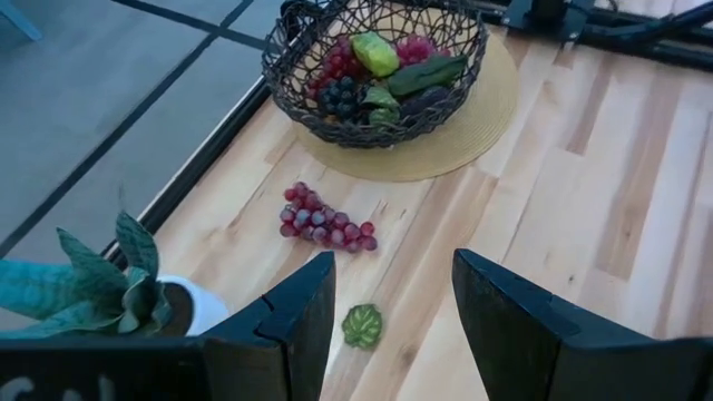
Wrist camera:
Q1. Which side edge, left or right, would the veined green leaf at 82,318 leave the frame through if it took the shortest horizontal path out?
A. left
B. right
A1. A

Q2. If the left side of the image is trimmed away right up to the gripper, is the veined green leaf at 82,318 removed?
A. yes
B. no
A2. A

